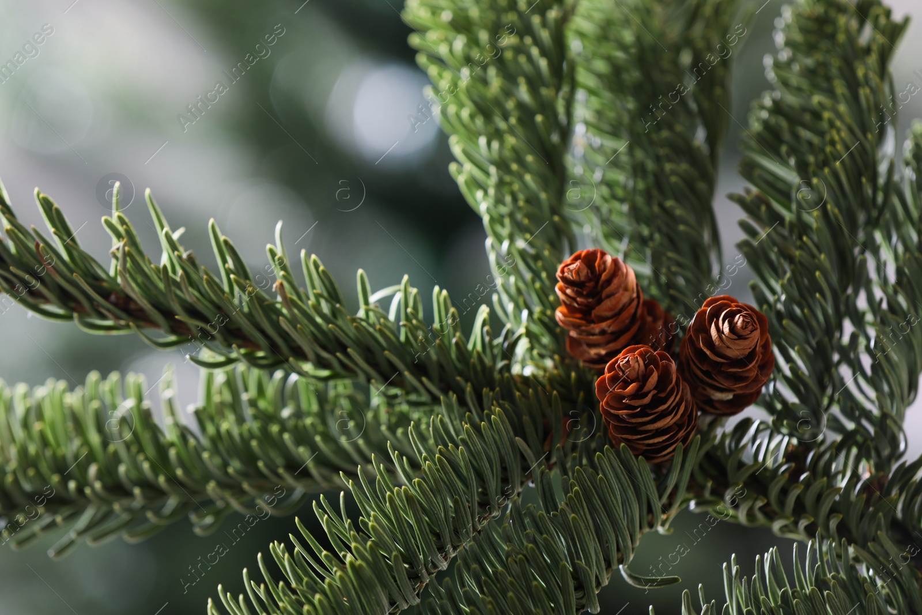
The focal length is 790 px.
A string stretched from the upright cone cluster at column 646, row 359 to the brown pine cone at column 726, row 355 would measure 0.013 meters.
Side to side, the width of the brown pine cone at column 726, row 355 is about 0.015 meters.
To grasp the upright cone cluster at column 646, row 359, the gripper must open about 0.036 meters.
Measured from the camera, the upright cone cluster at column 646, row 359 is 0.123 meters away.
